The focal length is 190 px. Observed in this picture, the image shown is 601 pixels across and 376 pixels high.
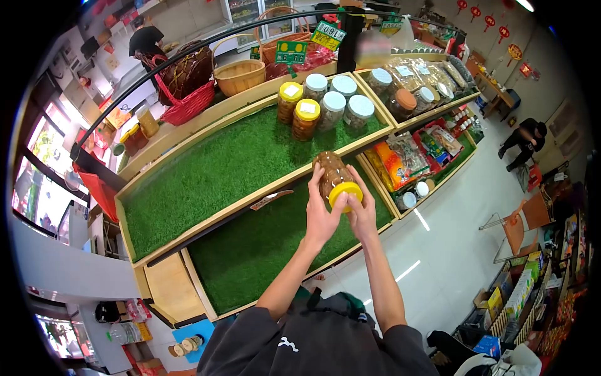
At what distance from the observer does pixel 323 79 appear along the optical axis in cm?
54.1

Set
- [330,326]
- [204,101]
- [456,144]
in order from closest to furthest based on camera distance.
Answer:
1. [330,326]
2. [204,101]
3. [456,144]

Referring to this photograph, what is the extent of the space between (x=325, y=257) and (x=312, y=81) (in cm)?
79.3

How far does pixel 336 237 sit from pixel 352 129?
0.524 metres

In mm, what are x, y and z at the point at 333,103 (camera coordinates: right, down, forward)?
(82, -285, 534)

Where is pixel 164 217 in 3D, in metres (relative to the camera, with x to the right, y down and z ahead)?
(-0.524, 0.074, 0.562)

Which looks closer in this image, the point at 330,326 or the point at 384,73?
the point at 330,326

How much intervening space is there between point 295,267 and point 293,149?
42.1 cm

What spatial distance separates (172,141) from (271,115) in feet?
1.554

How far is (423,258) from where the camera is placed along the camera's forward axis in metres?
1.681

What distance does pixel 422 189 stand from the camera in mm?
932

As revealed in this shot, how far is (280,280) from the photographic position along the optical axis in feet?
1.314

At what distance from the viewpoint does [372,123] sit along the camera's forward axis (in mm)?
716

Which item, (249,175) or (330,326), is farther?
(249,175)

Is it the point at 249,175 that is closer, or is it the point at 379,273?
the point at 379,273

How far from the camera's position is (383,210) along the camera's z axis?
3.339ft

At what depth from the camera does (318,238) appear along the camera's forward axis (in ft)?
1.286

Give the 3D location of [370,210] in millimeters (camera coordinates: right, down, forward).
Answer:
(141, 30, 409)

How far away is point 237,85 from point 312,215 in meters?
0.626

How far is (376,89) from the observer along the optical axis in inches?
27.89

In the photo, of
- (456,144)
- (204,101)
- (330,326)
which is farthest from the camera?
(456,144)

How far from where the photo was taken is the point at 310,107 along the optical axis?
510 mm

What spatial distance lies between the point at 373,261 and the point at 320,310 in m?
0.262
